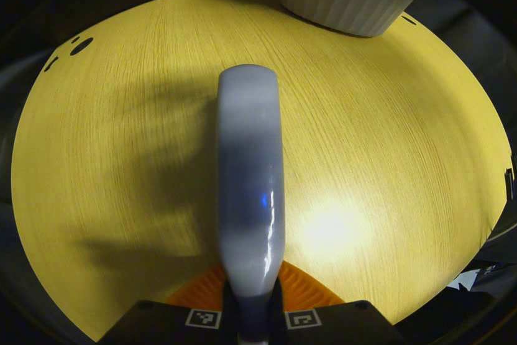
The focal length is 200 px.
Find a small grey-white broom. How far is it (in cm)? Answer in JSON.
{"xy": [251, 180], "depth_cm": 11.0}
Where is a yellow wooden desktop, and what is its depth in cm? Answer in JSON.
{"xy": [384, 130], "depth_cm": 17.3}
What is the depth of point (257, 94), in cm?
12.2
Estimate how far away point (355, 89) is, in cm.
17.9
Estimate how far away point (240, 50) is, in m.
0.18
